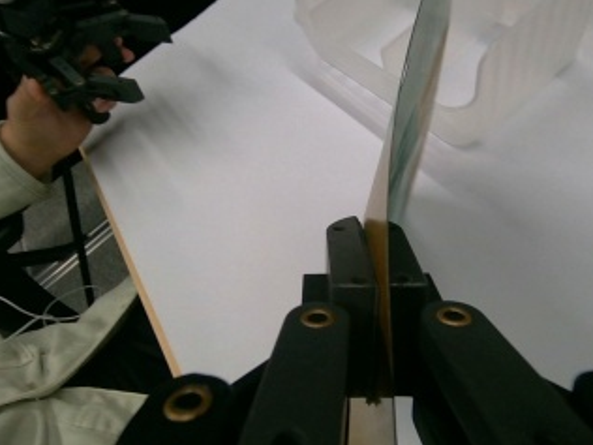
Distance from the spot at (x=507, y=323) to the spot at (x=98, y=382) (centimeters)?
Answer:
The distance is about 35.0 centimeters.
How far off is the spot at (x=175, y=395) from the spot at (x=460, y=87) (centimeters)?
Answer:
It's about 35.0 centimeters.
Find the depth of the spot at (x=175, y=395). Give it in centimeters.
Answer:
5.8 centimeters.
I want to know how far the spot at (x=470, y=243) is from the camera. Give it in centimeters.
Answer:
27.2 centimeters from the camera.
how far past the spot at (x=507, y=323) is the spot at (x=460, y=87), depth-wise
Give it in centimeters.
Answer:
It's 9.8 centimeters deeper.
Tell me the distance between the camera and the spot at (x=274, y=295). Give it in centimeters.
Answer:
Maybe 31.5 centimeters.
Report the depth value at the spot at (x=483, y=350). Give it in centimeters.
Answer:
Approximately 6.0 centimeters.
I'd like the distance from the camera to the spot at (x=98, y=382). Give it in centimeters.
Answer:
Roughly 38.4 centimeters.
